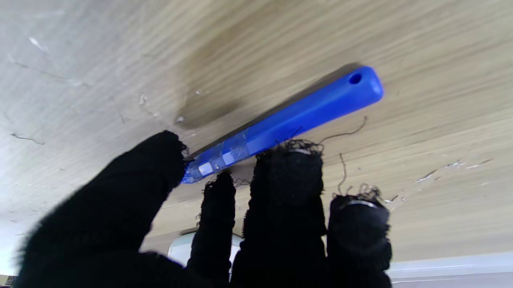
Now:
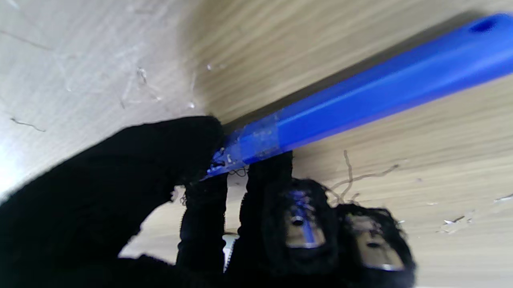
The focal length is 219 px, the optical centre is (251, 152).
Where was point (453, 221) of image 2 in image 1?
[391, 200]
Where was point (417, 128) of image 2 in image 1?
[349, 131]
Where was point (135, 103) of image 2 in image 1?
[134, 118]
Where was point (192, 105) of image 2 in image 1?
[182, 119]
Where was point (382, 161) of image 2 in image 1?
[330, 156]
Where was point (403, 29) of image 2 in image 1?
[328, 69]
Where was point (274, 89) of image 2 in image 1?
[246, 107]
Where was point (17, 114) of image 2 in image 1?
[19, 130]
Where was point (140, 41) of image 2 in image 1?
[144, 75]
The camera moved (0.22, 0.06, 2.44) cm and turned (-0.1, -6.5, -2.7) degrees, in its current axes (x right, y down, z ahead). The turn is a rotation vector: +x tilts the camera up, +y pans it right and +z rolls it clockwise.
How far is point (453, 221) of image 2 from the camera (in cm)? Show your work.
Same point in image 1: (391, 200)
Lens distortion: small
Without the rotation = (391, 200) rotated by (0.1, 6.5, 2.7) degrees = (426, 211)
Disparity in x = 426 − 453 = -27 px
Pixels from centre = 426 − 251 = 175 px
Depth = (focal length × move right − pixels from centre × move ahead) ÷ disparity = (219 × 0.22 − 175 × 2.44) ÷ (-27) = (48.18 − 427) ÷ (-27) = -378.82 ÷ (-27) = 14.0 cm
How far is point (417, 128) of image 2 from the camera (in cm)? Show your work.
Same point in image 1: (349, 131)
Lens distortion: small
Without the rotation = (349, 131) rotated by (0.1, 6.5, 2.7) degrees = (382, 135)
Disparity in x = 382 − 417 = -35 px
Pixels from centre = 382 − 251 = 131 px
Depth = (focal length × move right − pixels from centre × move ahead) ÷ disparity = (219 × 0.22 − 131 × 2.44) ÷ (-35) = (48.18 − 319.64) ÷ (-35) = -271.46 ÷ (-35) = 7.8 cm
